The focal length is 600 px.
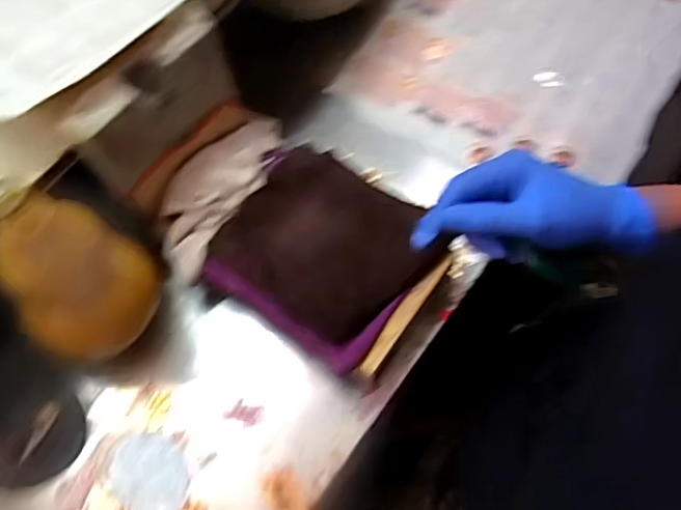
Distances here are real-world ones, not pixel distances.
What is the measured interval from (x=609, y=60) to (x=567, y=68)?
0.04m

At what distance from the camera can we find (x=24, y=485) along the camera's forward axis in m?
0.44

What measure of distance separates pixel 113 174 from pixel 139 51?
0.300ft

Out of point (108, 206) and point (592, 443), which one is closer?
point (108, 206)

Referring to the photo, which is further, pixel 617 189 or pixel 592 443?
pixel 592 443

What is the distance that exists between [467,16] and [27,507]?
585 millimetres

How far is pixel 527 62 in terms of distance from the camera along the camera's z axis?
0.58 meters

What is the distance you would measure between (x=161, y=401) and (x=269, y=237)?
0.16 meters

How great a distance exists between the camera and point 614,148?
546 millimetres

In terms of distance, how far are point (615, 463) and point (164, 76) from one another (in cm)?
47.4

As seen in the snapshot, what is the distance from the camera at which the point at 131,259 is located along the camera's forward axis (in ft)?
1.49

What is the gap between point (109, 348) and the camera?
0.46 metres

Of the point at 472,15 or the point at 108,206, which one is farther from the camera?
the point at 472,15

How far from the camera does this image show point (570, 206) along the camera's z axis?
1.276 ft

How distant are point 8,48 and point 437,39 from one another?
1.265 ft

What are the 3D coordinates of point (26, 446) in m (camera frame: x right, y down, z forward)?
(-0.232, 0.142, 0.446)

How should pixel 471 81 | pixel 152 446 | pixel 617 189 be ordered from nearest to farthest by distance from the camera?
pixel 617 189 < pixel 152 446 < pixel 471 81

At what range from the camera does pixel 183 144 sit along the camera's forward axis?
1.599ft

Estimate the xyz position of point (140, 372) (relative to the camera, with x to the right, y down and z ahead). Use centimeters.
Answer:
(-16.1, 9.5, 48.7)

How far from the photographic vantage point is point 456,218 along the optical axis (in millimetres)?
393

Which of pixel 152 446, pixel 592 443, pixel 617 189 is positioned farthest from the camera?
pixel 592 443

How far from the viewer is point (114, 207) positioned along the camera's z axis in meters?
0.47

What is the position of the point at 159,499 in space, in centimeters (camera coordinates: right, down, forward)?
(-13.2, 17.8, 43.9)
